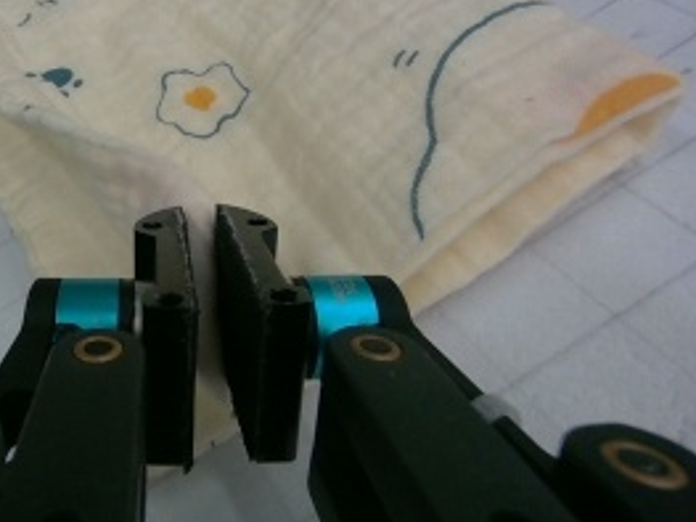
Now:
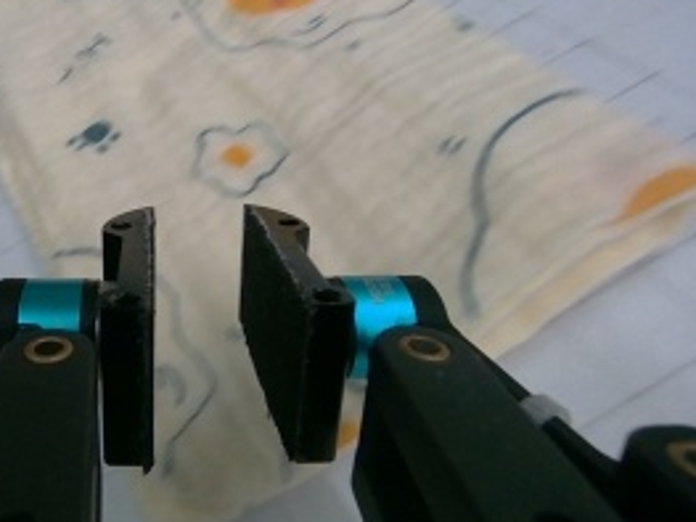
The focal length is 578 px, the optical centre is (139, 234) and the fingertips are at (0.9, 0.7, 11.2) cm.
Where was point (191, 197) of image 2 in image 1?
[154, 141]
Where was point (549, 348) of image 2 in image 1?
[526, 270]
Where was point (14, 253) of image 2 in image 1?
out of view
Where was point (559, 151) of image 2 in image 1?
[516, 61]
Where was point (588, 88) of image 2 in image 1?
[554, 0]
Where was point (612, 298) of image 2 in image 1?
[593, 216]
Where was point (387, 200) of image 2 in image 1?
[337, 117]
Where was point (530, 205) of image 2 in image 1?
[482, 120]
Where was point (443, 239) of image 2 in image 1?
[391, 156]
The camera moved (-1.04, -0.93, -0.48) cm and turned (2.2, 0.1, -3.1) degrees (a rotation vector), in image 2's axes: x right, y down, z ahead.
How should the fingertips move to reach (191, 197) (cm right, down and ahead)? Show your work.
Match in image 1: (154, 141)
Lens distortion: small
Corrected for the turn = (154, 141) rotated by (-2.2, -0.1, 3.1) degrees = (157, 165)
Disparity in x = 157 - 191 = -34 px
Pixels from centre = 157 - 139 = 18 px
Depth = (focal length × move right - pixels from centre × move ahead) / disparity = (578 × (-1.04) - 18 × (-0.48)) / (-34) = (-601.12 - (-8.64)) / (-34) = -592.48 / (-34) = 17.4 cm
Right of the camera = (x - centre x) × depth / focal length = (191 - 139) × 17.4 / 578 = 1.6 cm
Down from the camera = (y - centre y) × depth / focal length = (197 - 234) × 17.4 / 578 = -1.1 cm
From the fingertips = (right, down, depth) - fingertips = (1.6, -1.1, 17.4) - (0.9, 0.7, 11.2) = (0.7, -1.8, 6.2) cm
Between the fingers? no
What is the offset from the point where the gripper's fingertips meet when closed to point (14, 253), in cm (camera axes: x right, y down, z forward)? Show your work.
Match in image 1: out of view, so can't triangulate
Estimated depth ≈ 17.9 cm
Right of the camera = (x - centre x) × depth / focal length = (14 - 139) × 17.9 / 578 = -3.9 cm
Down from the camera = (y - centre y) × depth / focal length = (253 - 234) × 17.9 / 578 = 0.6 cm
From the fingertips = (right, down, depth) - fingertips = (-3.9, 0.6, 17.9) - (0.9, 0.7, 11.2) = (-4.8, -0.1, 6.7) cm
Between the fingers? no
